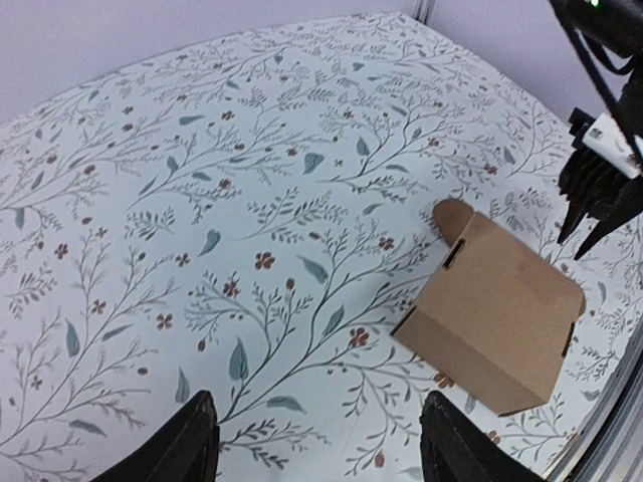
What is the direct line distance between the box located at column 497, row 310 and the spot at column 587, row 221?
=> 26.6 centimetres
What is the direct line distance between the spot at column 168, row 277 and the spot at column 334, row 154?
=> 20.3 centimetres
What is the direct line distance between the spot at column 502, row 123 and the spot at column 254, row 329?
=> 42.8 centimetres
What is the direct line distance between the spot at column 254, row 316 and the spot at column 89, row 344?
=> 13.7 centimetres
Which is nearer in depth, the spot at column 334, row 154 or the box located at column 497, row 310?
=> the box located at column 497, row 310
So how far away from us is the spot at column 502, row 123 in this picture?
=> 42.5 centimetres
